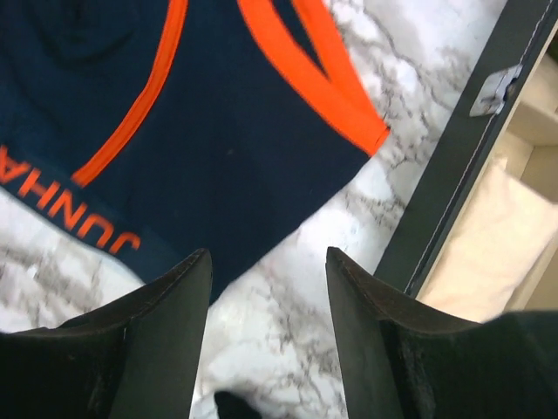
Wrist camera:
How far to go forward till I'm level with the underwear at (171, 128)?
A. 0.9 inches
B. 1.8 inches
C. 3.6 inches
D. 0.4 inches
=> C. 3.6 inches
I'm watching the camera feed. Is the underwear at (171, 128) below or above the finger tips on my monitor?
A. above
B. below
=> A. above
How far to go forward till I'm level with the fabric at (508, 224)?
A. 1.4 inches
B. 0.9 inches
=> A. 1.4 inches
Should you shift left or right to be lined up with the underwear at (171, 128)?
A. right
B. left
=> B. left
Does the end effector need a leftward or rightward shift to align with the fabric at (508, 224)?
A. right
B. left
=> A. right
